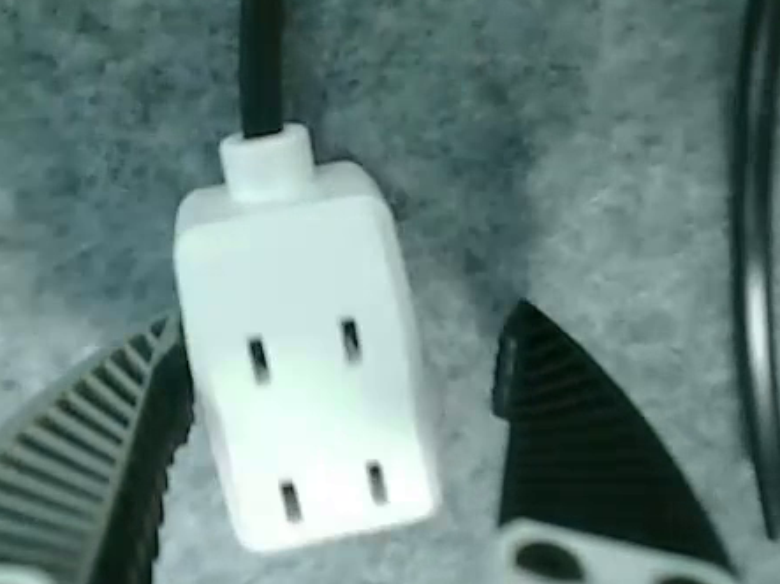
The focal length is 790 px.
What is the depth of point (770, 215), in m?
0.119
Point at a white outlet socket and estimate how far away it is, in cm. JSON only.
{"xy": [303, 368], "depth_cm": 10.1}
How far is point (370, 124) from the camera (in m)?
0.111
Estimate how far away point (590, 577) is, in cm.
7.3
